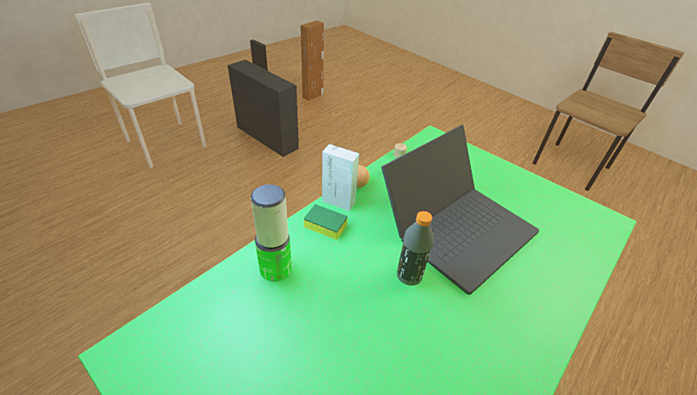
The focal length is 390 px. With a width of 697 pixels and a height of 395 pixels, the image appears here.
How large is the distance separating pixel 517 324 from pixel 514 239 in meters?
0.25

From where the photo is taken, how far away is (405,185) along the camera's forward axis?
0.96 meters

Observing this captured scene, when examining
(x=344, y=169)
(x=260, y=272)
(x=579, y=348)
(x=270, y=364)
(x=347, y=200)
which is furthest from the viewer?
(x=579, y=348)

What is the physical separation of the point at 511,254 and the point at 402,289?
30.0cm

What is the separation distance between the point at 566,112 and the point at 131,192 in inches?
108.94

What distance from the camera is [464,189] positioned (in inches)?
43.68

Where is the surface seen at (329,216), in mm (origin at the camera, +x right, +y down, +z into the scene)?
(-49, 49, 988)

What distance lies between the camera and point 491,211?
106.9cm

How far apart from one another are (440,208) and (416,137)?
38.6 centimetres

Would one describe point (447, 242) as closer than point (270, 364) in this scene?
No

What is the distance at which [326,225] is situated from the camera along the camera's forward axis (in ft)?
3.16

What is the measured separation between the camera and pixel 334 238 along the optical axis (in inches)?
38.21

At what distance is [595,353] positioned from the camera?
5.678 feet

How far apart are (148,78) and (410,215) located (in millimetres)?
2229

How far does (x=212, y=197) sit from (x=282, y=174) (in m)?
0.47

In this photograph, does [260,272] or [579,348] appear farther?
[579,348]

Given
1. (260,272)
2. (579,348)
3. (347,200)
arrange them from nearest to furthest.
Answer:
(260,272) < (347,200) < (579,348)

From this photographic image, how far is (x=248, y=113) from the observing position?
8.948 ft

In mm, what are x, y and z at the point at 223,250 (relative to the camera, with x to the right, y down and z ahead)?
(-667, 282, 2052)

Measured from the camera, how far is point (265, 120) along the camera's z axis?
261.8cm

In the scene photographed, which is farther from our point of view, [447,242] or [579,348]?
[579,348]

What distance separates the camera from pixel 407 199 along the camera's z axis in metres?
0.97

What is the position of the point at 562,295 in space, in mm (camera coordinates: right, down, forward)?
(492, 224, 887)
